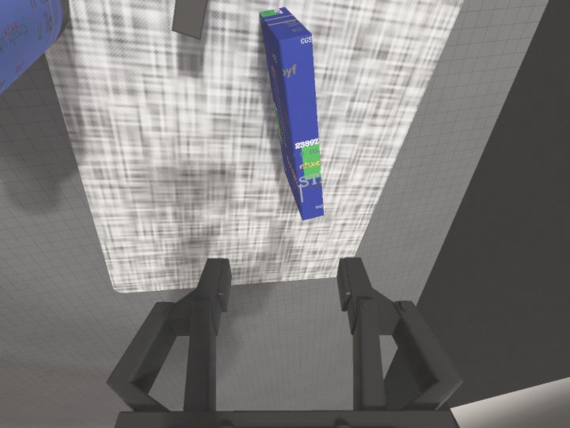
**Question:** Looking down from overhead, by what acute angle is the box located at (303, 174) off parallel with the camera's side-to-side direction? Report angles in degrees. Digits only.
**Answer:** 82

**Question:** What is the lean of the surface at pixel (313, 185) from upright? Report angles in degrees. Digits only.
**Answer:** 90

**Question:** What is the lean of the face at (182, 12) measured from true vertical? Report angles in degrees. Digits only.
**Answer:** 90

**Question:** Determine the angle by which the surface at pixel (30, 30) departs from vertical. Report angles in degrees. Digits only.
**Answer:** 0

